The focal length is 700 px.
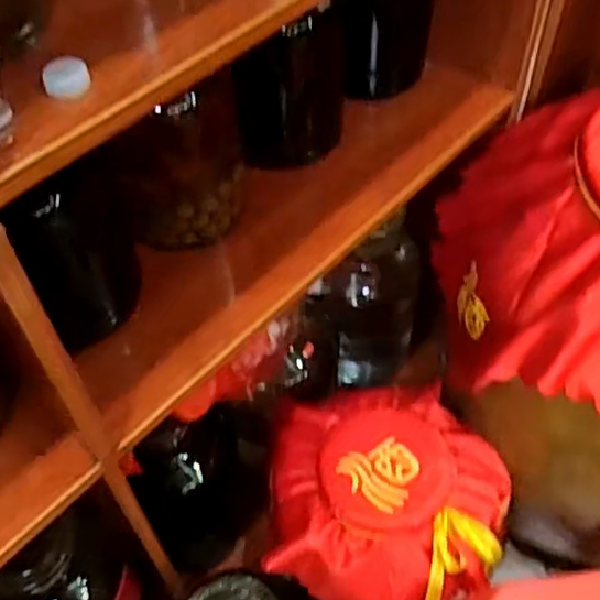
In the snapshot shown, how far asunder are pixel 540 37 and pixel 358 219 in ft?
1.23

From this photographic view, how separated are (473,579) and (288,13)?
2.468 feet

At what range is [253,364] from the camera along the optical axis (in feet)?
3.15

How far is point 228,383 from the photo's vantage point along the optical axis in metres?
0.94

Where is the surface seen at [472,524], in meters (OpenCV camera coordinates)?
(0.233, 0.303, 0.952)

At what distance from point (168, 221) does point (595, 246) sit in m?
0.49

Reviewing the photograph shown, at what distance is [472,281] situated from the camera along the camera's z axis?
0.95 meters

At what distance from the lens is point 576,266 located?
820 mm

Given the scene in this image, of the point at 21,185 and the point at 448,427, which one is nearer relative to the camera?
the point at 21,185

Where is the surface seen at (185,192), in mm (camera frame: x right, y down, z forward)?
(-133, -126, 811)

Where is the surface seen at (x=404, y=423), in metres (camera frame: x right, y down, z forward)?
(0.151, 0.179, 1.018)

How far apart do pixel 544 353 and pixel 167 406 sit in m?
0.45

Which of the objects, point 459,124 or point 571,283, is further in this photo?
point 459,124

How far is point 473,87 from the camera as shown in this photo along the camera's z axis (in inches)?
38.70

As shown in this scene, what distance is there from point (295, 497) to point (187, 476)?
0.20 meters

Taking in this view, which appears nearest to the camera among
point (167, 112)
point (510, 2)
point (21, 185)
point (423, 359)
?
point (21, 185)

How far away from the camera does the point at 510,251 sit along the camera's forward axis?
0.89m

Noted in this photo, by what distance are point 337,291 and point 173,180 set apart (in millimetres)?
569

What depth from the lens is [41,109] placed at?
48.0 cm

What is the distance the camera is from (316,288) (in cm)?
121.1

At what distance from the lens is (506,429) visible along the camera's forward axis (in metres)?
1.04

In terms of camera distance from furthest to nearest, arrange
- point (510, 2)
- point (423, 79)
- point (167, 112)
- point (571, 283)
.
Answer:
point (423, 79)
point (510, 2)
point (571, 283)
point (167, 112)

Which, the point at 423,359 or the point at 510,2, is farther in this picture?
the point at 423,359
